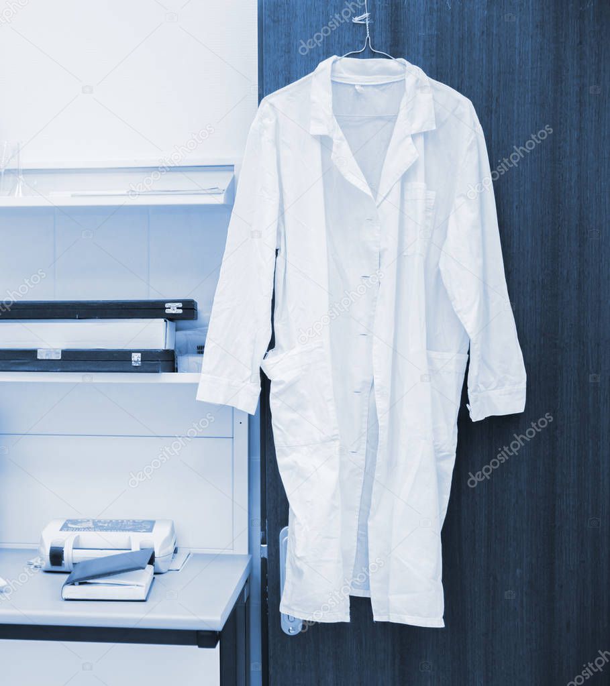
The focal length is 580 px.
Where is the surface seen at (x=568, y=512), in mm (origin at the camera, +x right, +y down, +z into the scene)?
(657, 424, 1447)

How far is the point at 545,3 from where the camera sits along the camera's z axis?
144 cm

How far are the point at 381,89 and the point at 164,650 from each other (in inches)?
57.8

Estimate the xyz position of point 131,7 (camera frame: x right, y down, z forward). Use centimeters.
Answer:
(-55, -107, 184)

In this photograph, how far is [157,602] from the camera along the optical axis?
54.9 inches

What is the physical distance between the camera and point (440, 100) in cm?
143

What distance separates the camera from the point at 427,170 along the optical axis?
145cm

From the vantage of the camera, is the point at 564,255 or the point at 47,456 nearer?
the point at 564,255

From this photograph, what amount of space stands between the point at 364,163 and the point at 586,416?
85 centimetres

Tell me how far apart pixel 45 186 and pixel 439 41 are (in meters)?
1.25

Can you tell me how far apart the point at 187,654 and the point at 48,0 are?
1.97m

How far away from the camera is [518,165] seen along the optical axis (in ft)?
4.77

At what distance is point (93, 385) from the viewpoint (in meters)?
1.83

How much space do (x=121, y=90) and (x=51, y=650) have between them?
1.60 meters

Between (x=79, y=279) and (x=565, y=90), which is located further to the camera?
(x=79, y=279)

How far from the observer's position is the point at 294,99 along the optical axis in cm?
145

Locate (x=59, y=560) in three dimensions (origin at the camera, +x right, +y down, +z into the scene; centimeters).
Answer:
(-65, 58, 154)

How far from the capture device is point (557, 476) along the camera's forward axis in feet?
4.77

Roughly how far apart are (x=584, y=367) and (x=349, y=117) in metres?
0.87

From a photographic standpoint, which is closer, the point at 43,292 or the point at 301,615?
the point at 301,615

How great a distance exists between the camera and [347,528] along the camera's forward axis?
1.42 m
